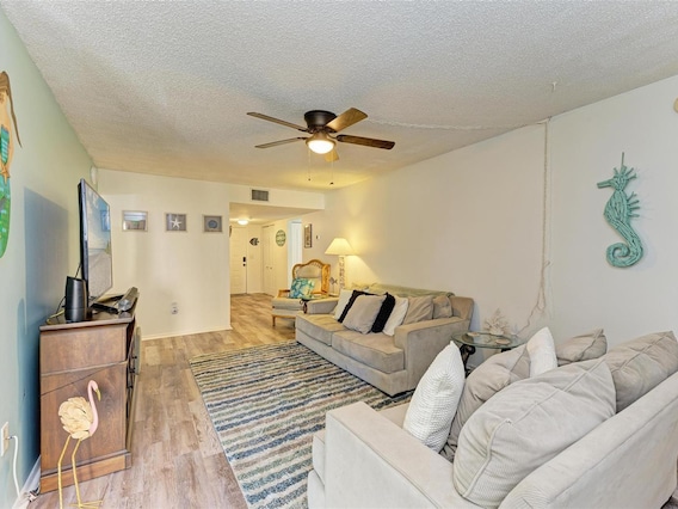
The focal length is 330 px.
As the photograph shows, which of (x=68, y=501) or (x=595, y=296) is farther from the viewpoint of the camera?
(x=595, y=296)

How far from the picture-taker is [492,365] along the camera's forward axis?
52.5 inches

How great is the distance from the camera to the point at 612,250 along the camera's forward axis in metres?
2.36

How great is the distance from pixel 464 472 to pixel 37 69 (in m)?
2.97

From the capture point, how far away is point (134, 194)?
476 cm

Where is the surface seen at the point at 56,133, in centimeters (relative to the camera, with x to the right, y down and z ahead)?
(-207, -89, 255)

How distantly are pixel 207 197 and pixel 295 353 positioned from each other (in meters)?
2.77

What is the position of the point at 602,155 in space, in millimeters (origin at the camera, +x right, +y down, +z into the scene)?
(1982, -740, 2432)

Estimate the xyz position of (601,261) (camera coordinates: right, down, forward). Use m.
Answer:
(1.99, 0.05, 2.45)

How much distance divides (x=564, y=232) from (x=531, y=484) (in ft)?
8.37

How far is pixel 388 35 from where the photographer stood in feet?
5.52

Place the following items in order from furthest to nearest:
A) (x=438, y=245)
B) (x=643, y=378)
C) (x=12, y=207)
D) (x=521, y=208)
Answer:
(x=438, y=245)
(x=521, y=208)
(x=12, y=207)
(x=643, y=378)

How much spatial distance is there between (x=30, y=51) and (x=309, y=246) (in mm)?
5106

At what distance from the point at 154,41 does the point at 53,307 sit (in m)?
1.91

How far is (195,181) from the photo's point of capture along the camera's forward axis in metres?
5.12

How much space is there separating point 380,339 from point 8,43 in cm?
311

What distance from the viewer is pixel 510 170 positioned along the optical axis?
3.08 metres

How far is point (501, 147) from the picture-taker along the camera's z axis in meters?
3.14

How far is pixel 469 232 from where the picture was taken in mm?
3481

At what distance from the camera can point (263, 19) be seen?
5.20ft

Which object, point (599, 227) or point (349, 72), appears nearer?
point (349, 72)

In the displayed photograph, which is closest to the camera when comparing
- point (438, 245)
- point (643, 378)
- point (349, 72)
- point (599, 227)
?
point (643, 378)

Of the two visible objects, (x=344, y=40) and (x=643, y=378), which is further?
(x=344, y=40)
